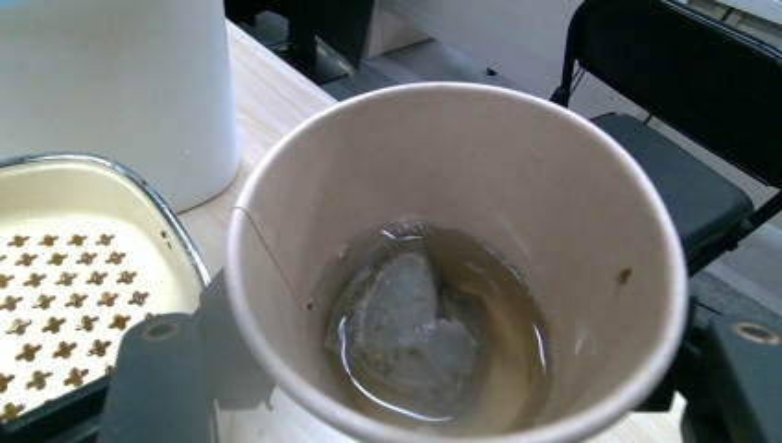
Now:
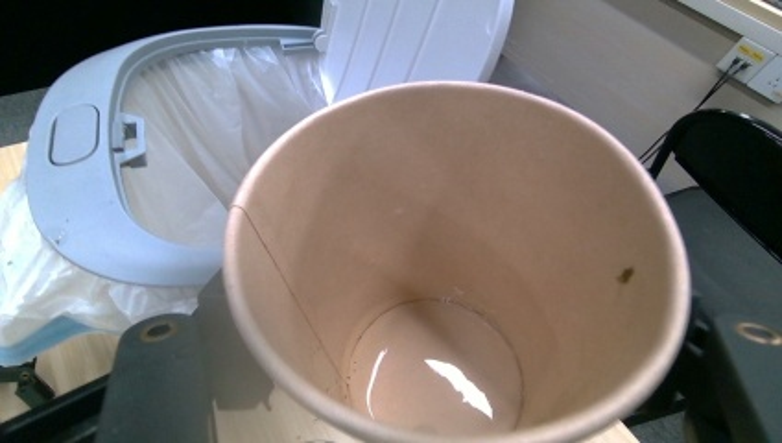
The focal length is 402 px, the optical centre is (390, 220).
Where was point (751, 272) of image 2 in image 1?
[671, 175]
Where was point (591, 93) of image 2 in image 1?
[508, 53]
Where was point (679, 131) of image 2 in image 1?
[578, 29]
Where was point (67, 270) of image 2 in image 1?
out of view
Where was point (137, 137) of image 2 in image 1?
out of view
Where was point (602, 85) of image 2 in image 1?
[517, 44]
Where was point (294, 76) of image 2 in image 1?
out of view
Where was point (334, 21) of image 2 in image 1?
out of view
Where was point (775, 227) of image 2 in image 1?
[674, 99]
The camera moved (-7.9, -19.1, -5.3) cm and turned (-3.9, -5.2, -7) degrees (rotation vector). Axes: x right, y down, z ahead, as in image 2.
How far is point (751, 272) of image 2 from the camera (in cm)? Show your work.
Same point in image 1: (671, 175)
Lens distortion: small
Corrected for the turn = (671, 175) rotated by (3.9, 5.2, 7) degrees = (737, 183)
Disparity in y = 183 − 272 = -89 px
Pixels from centre = 183 − 220 = -37 px
Depth = (focal length × move down − pixels from centre × move ahead) / disparity = (402 × (-19.1) − (-37) × (-5.3)) / (-89) = (-7678.2 − 196.1) / (-89) = -7874.3 / (-89) = 88.5 cm
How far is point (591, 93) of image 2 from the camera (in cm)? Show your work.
Same point in image 1: (508, 53)
Lens distortion: small
Corrected for the turn = (508, 53) rotated by (3.9, 5.2, 7) degrees = (576, 33)
Disparity in y = 33 − 93 = -60 px
Pixels from centre = 33 − 220 = -187 px
Depth = (focal length × move down − pixels from centre × move ahead) / disparity = (402 × (-19.1) − (-187) × (-5.3)) / (-60) = (-7678.2 − 991.1) / (-60) = -8669.3 / (-60) = 144.5 cm
